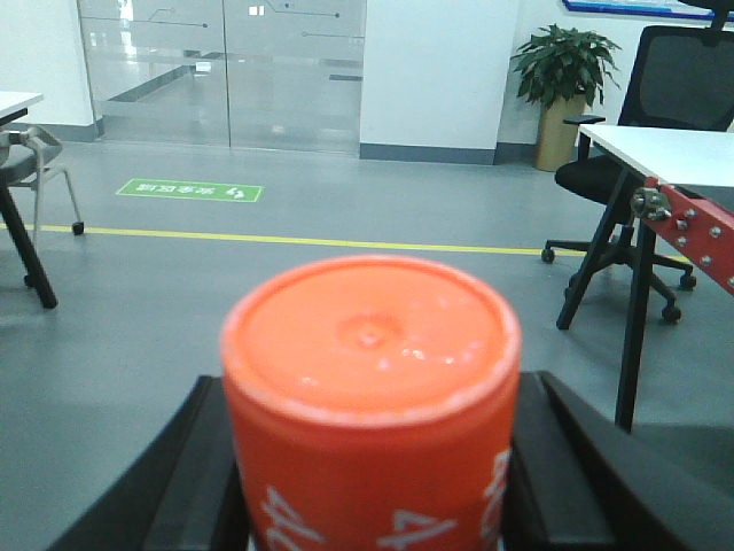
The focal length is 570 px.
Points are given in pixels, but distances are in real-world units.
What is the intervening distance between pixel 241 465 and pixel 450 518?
1.17 inches

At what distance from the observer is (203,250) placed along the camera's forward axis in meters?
2.460

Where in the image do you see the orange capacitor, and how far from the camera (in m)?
(369, 357), 0.076 m

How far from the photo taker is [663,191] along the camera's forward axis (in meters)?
1.082

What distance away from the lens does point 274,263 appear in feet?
7.856

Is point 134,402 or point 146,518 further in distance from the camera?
point 134,402

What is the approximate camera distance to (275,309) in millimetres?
86

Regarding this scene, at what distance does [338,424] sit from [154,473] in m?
0.032

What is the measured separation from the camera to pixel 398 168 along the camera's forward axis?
3787 mm

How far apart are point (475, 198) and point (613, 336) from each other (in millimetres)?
1459

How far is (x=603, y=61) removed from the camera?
369.5 cm

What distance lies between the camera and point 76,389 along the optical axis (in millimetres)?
1608

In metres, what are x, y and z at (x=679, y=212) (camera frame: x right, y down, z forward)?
(0.560, -0.077, 1.027)

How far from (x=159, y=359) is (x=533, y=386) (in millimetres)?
1805

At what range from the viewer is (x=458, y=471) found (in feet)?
0.226

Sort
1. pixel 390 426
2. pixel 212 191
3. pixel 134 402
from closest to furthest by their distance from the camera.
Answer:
pixel 390 426 → pixel 134 402 → pixel 212 191

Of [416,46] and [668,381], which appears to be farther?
[416,46]

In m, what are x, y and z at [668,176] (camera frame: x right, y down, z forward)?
(0.635, -0.169, 1.209)
